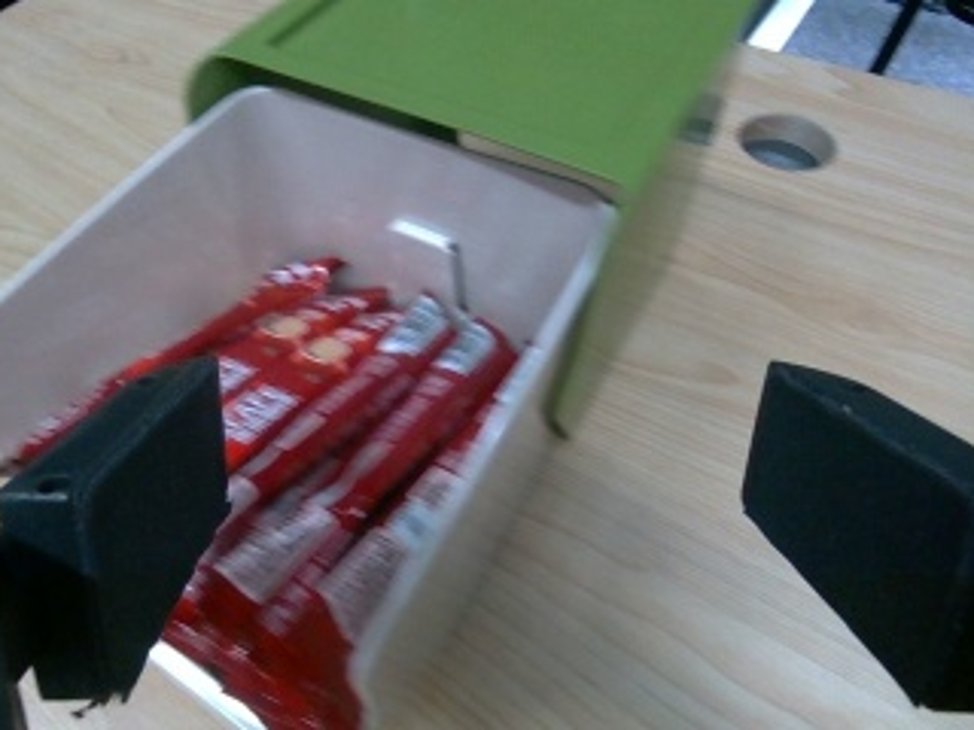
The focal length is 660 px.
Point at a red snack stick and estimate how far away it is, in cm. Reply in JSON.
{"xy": [345, 412], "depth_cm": 19.1}
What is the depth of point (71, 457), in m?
0.064
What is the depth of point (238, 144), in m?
0.219
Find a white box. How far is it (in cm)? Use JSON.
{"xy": [287, 180], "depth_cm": 23.8}
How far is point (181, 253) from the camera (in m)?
0.220
